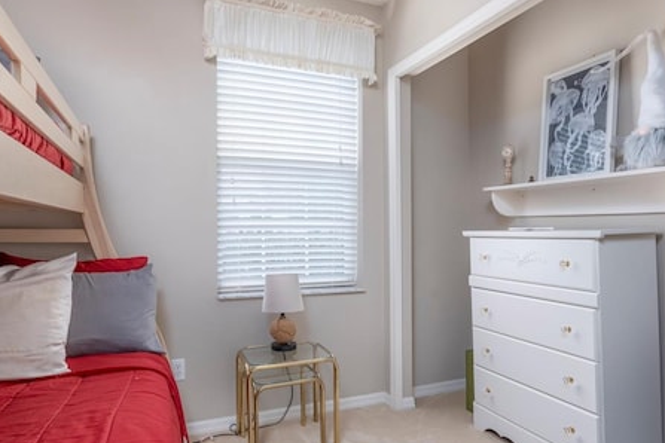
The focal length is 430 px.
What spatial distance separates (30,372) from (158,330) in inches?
27.4

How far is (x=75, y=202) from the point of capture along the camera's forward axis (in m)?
1.79

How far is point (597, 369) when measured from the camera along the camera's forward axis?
1.73 m

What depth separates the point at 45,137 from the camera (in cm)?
139

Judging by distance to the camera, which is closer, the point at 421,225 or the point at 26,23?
the point at 26,23

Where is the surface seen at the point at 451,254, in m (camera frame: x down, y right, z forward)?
(0.23, 0.80, 2.93)

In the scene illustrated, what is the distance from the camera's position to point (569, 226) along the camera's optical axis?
2.39m

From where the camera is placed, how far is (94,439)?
3.33ft

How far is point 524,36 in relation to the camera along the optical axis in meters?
2.72

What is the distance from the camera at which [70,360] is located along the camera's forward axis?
1606 mm

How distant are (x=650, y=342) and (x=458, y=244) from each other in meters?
1.26

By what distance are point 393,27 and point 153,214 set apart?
1.79m

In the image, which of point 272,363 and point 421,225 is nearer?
point 272,363

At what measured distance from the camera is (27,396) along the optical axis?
1301mm

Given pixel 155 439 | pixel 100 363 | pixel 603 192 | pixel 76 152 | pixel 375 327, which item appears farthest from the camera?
pixel 375 327

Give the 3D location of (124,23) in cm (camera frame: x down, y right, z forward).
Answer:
(-100, -106, 220)

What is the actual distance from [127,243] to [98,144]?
0.51 m

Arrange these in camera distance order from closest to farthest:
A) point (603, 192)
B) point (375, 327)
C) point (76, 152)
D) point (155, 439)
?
point (155, 439), point (76, 152), point (603, 192), point (375, 327)

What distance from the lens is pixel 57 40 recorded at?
2080 mm

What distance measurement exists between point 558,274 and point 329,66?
167cm

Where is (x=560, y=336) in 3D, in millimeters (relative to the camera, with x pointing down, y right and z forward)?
(501, 981, 1883)

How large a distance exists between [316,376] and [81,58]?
1952mm
